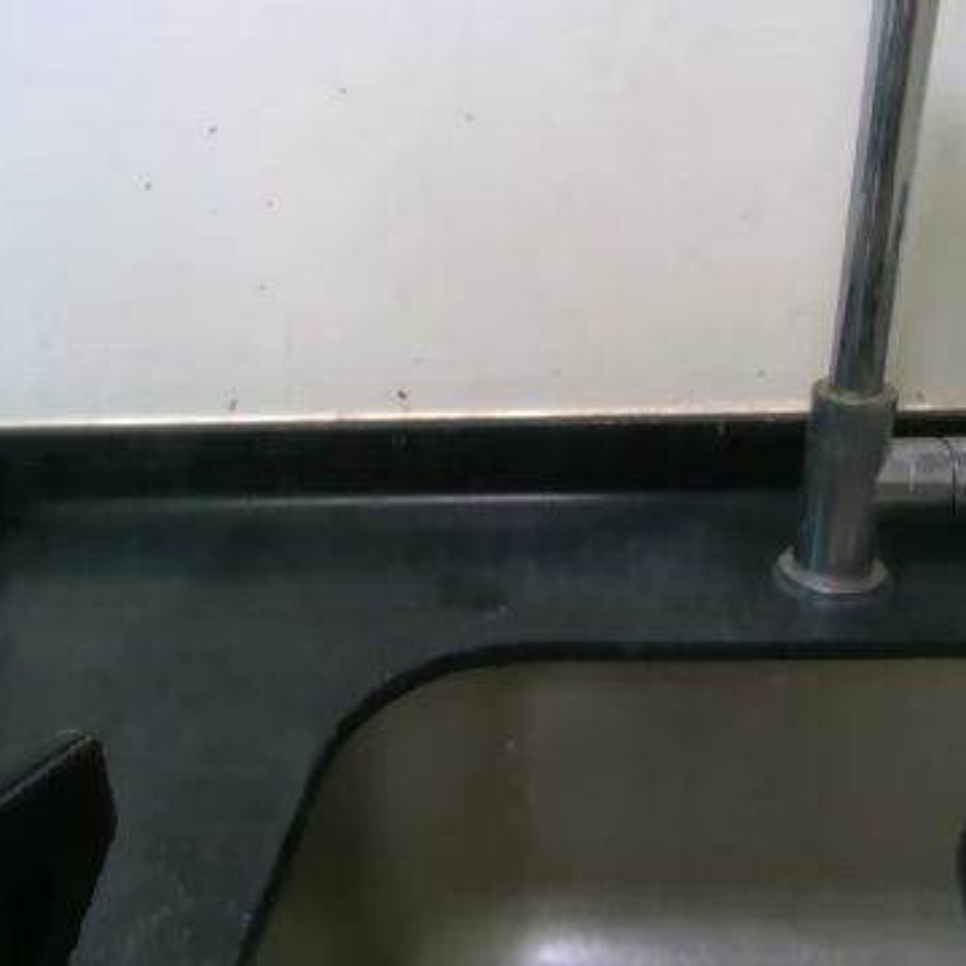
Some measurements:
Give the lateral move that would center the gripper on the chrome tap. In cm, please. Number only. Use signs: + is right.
13.9
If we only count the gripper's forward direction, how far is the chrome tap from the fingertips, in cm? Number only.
27.1
